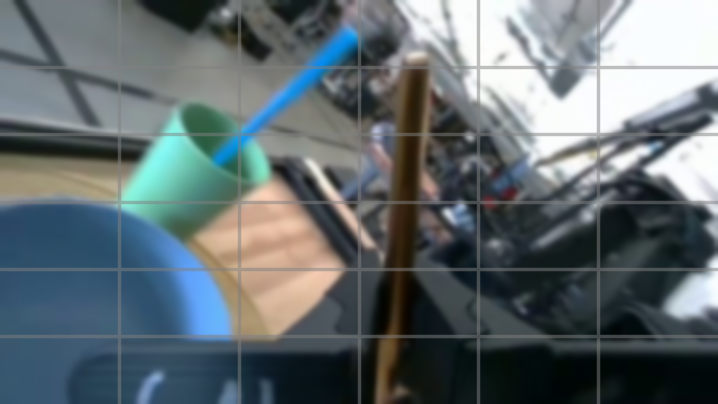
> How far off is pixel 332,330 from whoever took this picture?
0.06 metres
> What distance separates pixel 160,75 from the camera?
2.26 metres
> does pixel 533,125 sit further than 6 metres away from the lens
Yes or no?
no
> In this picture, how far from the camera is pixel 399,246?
0.08 metres
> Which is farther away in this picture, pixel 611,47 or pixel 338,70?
pixel 338,70
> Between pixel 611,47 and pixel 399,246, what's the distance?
3.93 metres
